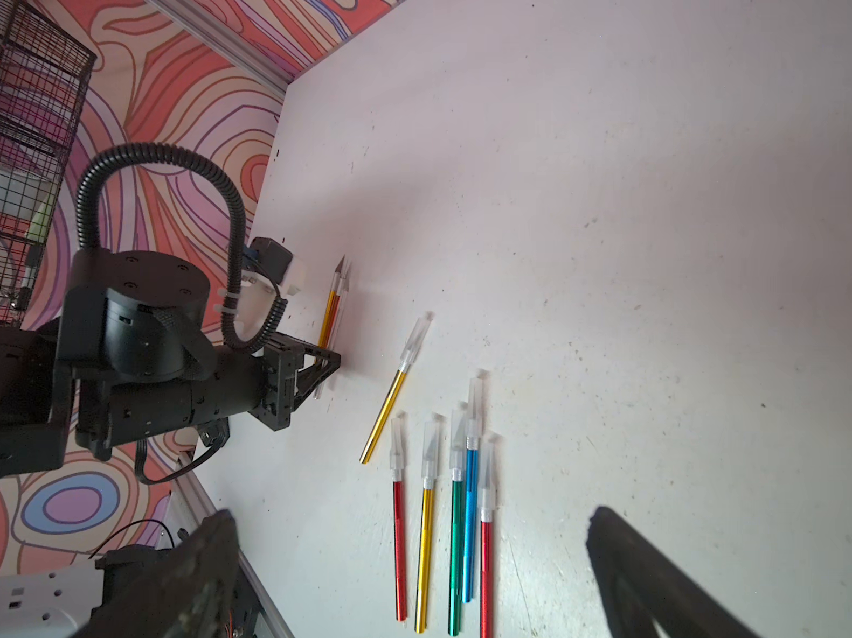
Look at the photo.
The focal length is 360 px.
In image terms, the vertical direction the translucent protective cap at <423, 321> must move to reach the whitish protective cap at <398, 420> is down.
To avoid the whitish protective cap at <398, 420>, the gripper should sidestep right.
